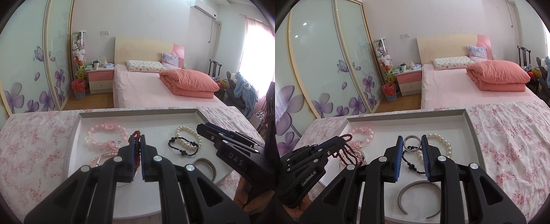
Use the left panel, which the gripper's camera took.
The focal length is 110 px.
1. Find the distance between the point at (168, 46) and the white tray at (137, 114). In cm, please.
216 cm
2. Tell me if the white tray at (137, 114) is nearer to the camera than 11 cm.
no
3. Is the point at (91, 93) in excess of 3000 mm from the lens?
no
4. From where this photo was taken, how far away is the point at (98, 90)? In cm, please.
178 cm
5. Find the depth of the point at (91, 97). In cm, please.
170 cm
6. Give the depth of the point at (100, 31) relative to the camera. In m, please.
1.43 m
